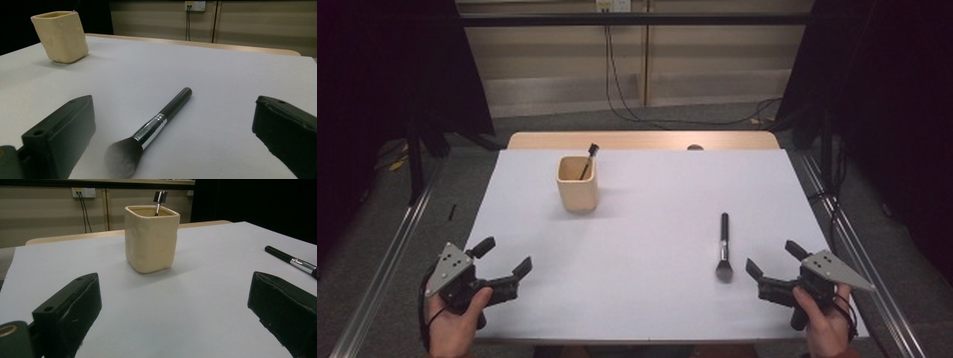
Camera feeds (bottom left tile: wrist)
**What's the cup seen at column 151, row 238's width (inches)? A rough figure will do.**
My estimate is 4 inches.

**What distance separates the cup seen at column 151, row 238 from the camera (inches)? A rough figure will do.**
I'd estimate 10 inches.

